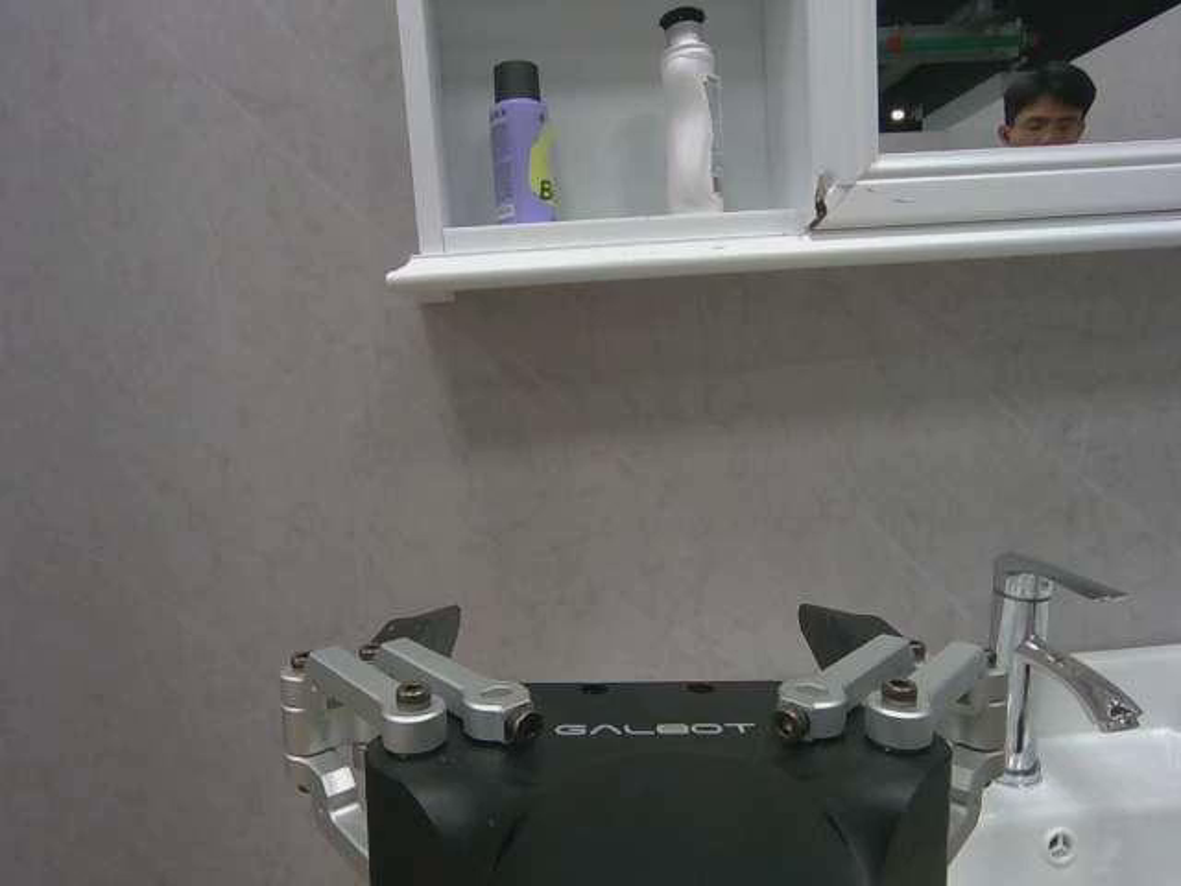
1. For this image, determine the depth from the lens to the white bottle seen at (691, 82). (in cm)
It's 50.5 cm away.
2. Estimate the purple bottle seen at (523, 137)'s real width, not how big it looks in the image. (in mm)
Probably around 41 mm.
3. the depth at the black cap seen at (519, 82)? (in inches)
Roughly 20.3 in.
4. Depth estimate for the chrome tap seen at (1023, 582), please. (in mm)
That's 564 mm.
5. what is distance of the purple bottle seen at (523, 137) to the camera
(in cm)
It's roughly 51.4 cm from the lens.
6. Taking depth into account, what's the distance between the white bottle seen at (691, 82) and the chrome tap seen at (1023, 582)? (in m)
Roughly 0.456 m in a straight line.
